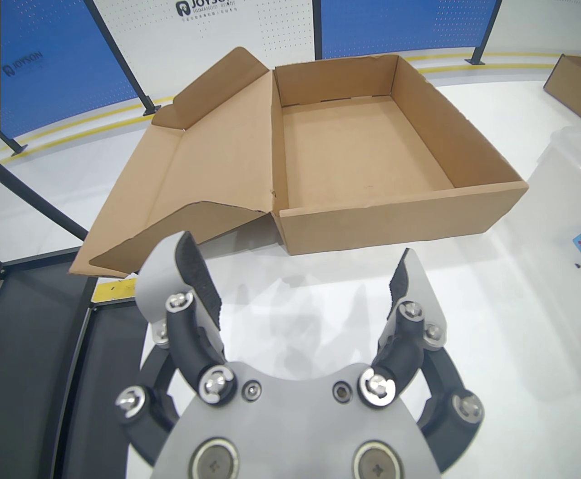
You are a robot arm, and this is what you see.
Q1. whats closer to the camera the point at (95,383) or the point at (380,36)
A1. The point at (95,383)

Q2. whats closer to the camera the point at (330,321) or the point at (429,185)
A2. The point at (330,321)

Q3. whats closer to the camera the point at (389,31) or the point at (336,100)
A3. The point at (336,100)

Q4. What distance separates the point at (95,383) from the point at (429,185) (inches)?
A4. 21.5 inches

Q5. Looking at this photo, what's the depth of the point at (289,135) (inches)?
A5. 13.6 inches

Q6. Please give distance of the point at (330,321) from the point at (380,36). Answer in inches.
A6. 85.9 inches

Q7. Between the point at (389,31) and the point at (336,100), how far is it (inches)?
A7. 72.4 inches

